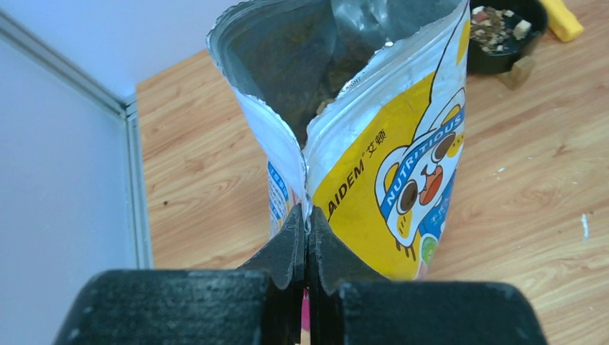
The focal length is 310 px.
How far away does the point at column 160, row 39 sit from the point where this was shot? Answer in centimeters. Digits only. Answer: 61.5
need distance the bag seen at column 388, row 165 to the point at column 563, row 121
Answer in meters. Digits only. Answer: 0.375
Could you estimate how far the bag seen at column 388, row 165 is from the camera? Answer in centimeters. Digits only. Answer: 17.9
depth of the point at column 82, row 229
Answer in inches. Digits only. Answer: 19.1
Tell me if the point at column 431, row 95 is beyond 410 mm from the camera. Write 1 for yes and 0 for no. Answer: 0
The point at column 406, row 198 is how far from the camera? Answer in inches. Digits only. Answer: 8.1
